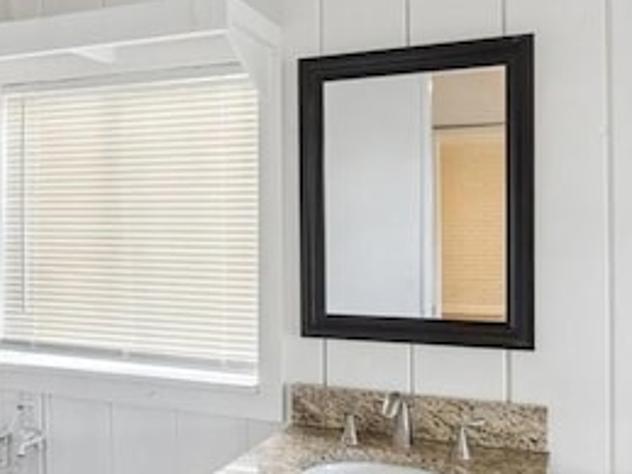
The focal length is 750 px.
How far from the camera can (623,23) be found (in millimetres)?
1891

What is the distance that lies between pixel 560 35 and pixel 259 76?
30.8 inches

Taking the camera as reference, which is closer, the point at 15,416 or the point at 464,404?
the point at 464,404

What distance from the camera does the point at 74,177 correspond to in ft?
7.83

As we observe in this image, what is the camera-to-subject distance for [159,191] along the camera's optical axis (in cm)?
229

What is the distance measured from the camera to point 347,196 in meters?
2.08

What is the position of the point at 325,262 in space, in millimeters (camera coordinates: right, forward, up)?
(21, 2103, -73)

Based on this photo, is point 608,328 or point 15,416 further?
point 15,416

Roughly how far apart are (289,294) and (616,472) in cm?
94

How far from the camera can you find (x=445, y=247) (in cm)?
200

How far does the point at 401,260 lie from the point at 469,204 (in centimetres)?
23

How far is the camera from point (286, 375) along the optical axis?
84.7 inches

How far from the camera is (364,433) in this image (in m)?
2.06

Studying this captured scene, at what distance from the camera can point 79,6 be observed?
2.37 m

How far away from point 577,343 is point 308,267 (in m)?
0.72

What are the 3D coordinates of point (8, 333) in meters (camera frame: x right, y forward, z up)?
(-1.05, 2.46, -0.33)

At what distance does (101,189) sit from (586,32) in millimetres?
1460

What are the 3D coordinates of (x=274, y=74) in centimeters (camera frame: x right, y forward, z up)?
(-12, 215, 46)

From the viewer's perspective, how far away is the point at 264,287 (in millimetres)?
2164

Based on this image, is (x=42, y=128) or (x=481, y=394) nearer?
(x=481, y=394)

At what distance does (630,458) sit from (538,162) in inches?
29.7
